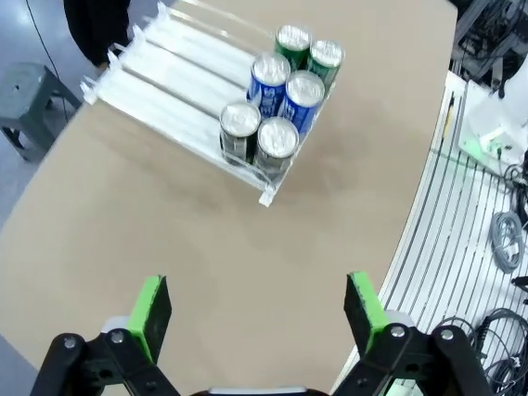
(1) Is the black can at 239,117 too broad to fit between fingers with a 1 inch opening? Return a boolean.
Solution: True
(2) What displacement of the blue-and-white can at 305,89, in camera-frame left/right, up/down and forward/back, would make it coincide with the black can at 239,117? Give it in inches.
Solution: Left: 3.4 inches; down: 1.5 inches; back: 0.1 inches.
